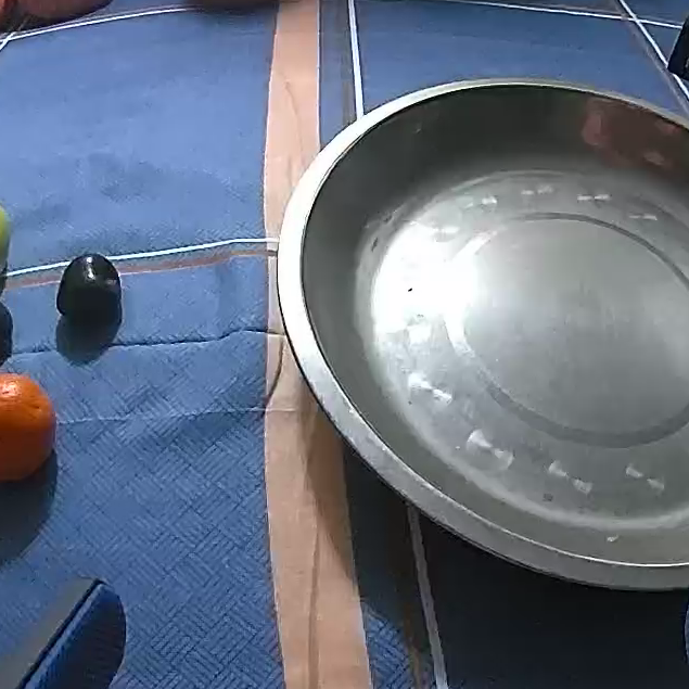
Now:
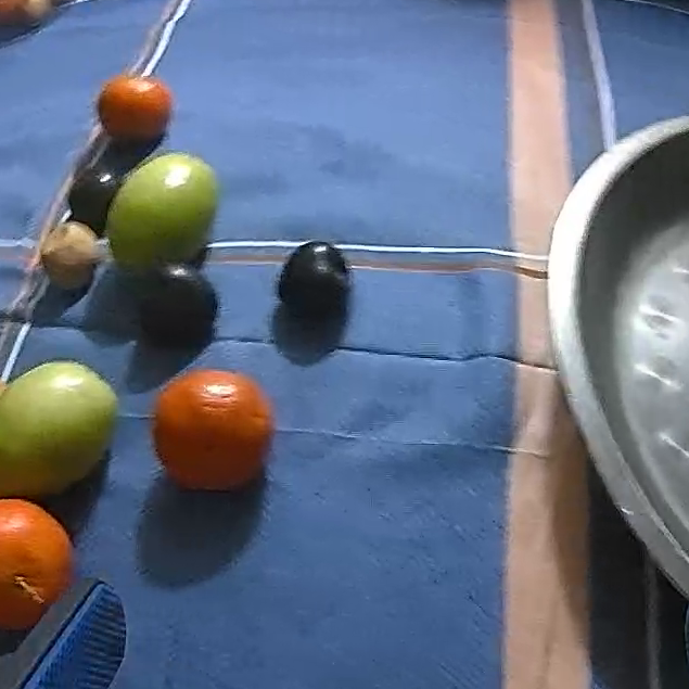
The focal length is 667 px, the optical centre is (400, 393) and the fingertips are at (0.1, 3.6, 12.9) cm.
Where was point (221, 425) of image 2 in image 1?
[4, 418]
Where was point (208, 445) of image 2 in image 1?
out of view
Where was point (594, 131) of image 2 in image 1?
[347, 120]
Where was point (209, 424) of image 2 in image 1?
out of view
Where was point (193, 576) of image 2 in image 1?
[2, 560]
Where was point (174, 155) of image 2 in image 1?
out of view
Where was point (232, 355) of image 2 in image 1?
[25, 364]
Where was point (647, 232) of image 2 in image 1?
[385, 200]
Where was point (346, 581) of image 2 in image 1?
[128, 546]
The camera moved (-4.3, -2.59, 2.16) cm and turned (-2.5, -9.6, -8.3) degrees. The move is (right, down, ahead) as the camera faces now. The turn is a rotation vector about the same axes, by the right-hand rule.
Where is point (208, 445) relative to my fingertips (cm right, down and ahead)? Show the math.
In image 1: out of view, so can't triangulate
Depth: about 18.6 cm
Right of the camera: about -5.5 cm
Down from the camera: about 1.5 cm
From the fingertips = (right, down, depth) - fingertips = (-5.5, 1.5, 18.6) - (0.1, 3.6, 12.9) = (-5.6, -2.1, 5.7) cm
Is that point where the fingertips would close? no
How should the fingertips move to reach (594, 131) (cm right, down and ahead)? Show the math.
In image 1: (347, 120)
Lens distortion: too large to triangulate
Depth: about 27.5 cm
Right of the camera: about 8.7 cm
Down from the camera: about -11.8 cm
From the fingertips = (right, down, depth) - fingertips = (8.7, -11.8, 27.5) - (0.1, 3.6, 12.9) = (8.6, -15.4, 14.6) cm
Is that point where the fingertips would close? no
